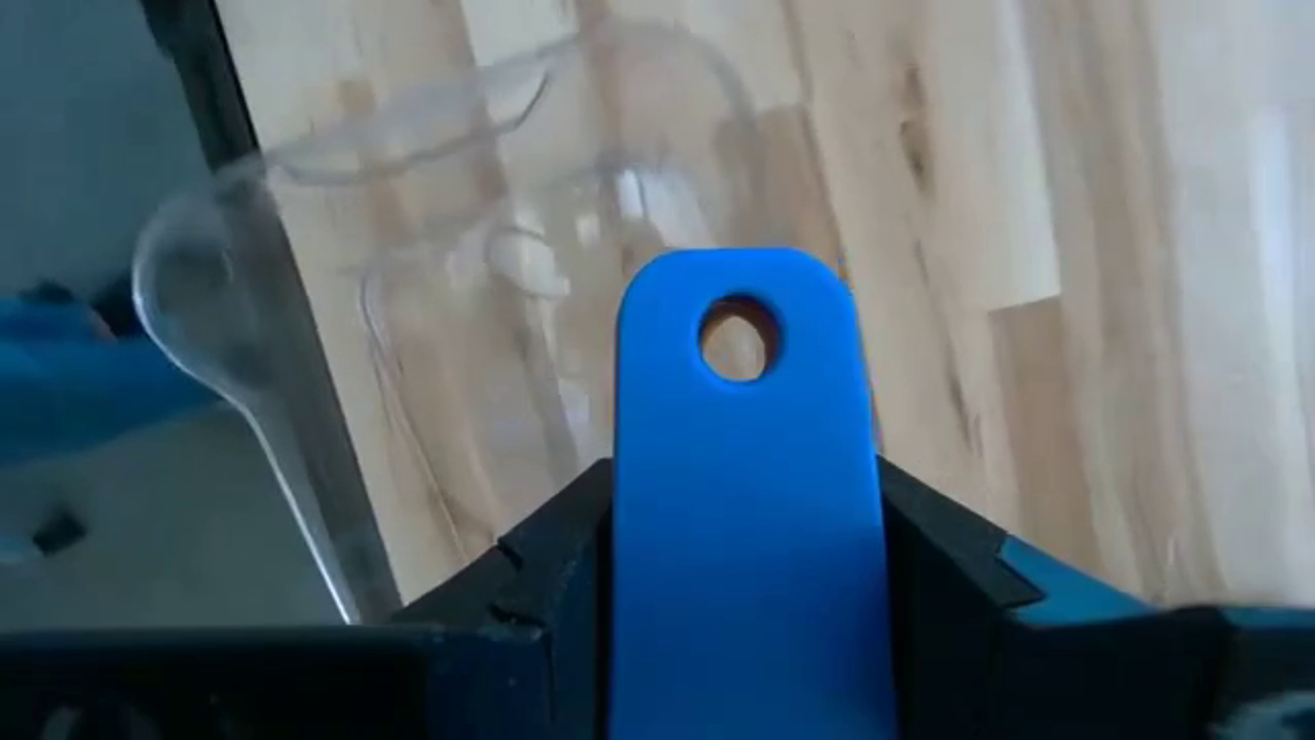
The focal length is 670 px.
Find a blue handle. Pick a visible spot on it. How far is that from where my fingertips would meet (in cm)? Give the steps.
Where the fingertips would meet: pixel (734, 485), depth ≈ 10.9 cm
Blue handle: pixel (750, 623), depth ≈ 7.3 cm
Ahead = object depth − fingertip depth = 7.3 − 10.9 = -3.6 cm
Right of the fingertips ≈ -0.2 cm
Down from the fingertips ≈ 0.9 cm
Straight-line distance = √(ahead² + right² + down²) = √((-3.6)² + (-0.2)² + 0.9²) = 3.7 cm
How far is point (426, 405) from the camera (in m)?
0.292
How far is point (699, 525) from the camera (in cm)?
7.7
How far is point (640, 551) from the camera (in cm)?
7.7
